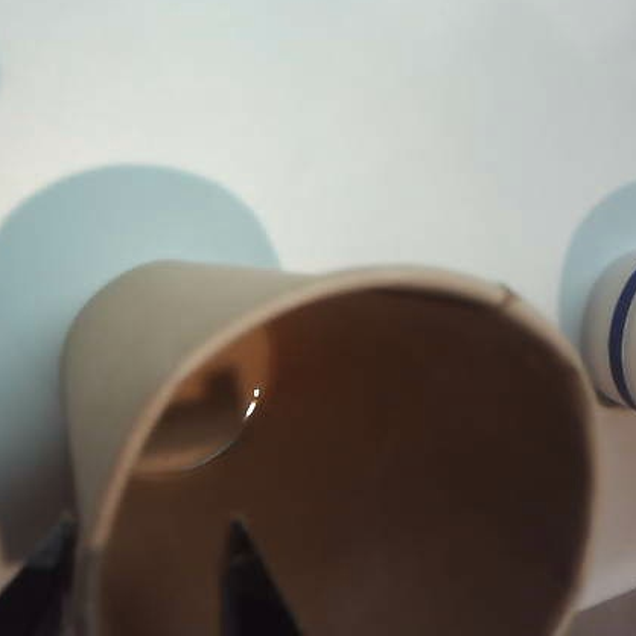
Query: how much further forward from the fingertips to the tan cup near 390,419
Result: 1.8 in
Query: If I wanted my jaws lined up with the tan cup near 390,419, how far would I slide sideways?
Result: Right 1.8 in
